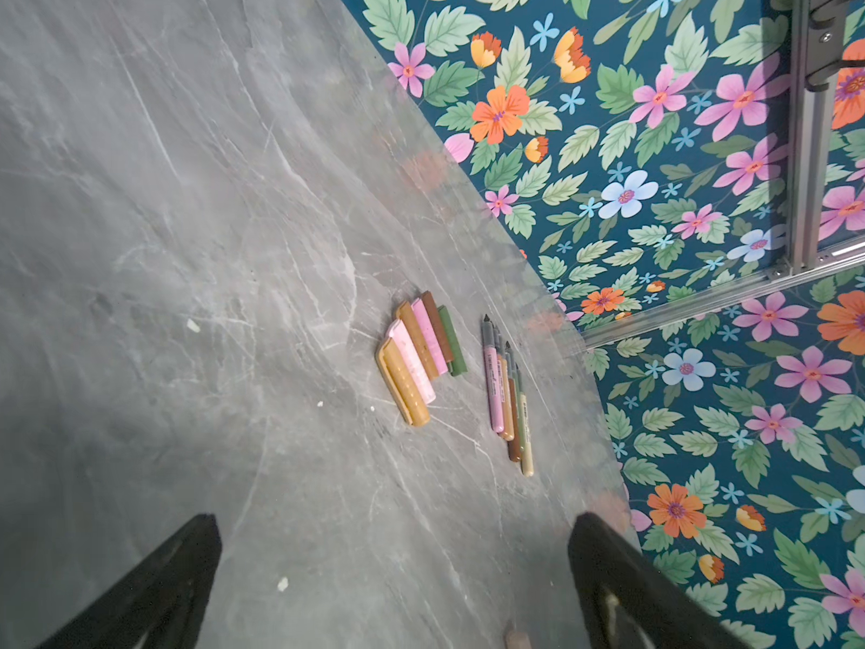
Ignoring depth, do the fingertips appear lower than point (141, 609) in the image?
No.

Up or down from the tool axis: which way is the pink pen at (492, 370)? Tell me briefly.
You'd move down.

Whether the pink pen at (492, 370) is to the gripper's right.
Yes

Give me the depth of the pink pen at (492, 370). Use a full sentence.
In camera coordinates, the pink pen at (492, 370) has a depth of 36.2 cm.

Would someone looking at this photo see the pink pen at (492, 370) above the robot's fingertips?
Yes.

